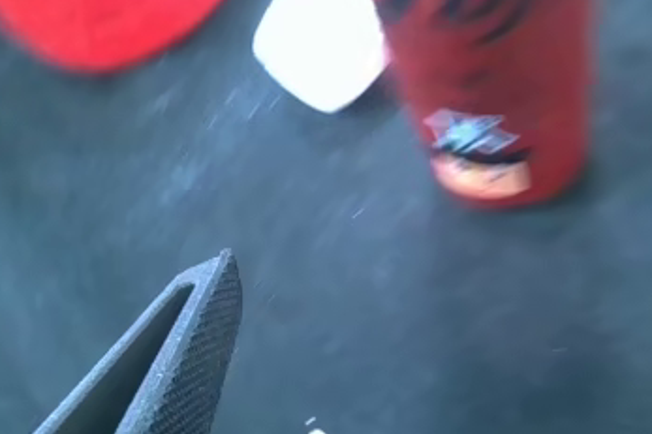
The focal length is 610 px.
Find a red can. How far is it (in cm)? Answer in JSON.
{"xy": [487, 23], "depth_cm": 12.1}
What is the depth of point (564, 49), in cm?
14.0
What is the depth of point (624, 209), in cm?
20.5
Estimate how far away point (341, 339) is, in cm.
22.0
